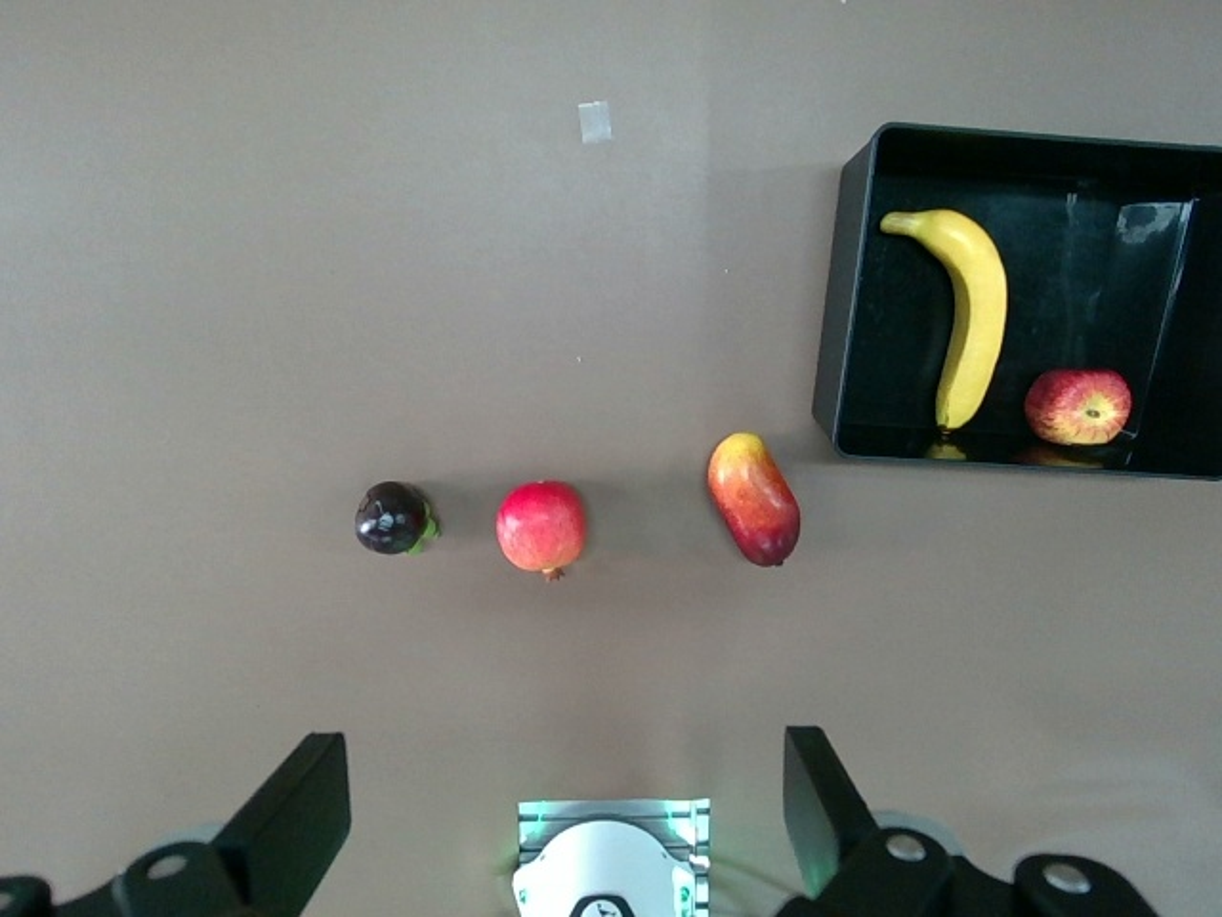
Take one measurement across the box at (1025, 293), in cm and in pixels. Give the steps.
Physical span ≈ 24.8 cm
Edges: (1015, 460), (1035, 134)
Span in the image = √((1035 - 1015)² + (460 - 134)²) = 327 px
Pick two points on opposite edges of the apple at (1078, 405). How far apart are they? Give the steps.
Physical span ≈ 6.3 cm
Edges: (1078, 369), (1078, 446)
Span in the image = 446 - 369 = 77 px
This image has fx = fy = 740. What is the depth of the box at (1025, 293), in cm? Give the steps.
Distance from the camera = focal length · physical span / span in the image = 740 · 24.8 / 327 = 56.1 cm
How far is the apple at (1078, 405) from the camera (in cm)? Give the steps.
Distance from the camera = focal length · physical span / span in the image = 740 · 6.3 / 77 = 60.5 cm
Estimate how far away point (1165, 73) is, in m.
0.596
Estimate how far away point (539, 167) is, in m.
0.605
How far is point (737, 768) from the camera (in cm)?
74.5
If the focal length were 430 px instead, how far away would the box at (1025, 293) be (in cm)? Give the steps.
Distance from the camera = focal length · physical span / span in the image = 430 · 24.8 / 327 = 32.6 cm
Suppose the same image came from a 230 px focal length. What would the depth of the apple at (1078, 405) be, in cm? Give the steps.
Distance from the camera = focal length · physical span / span in the image = 230 · 6.3 / 77 = 18.8 cm
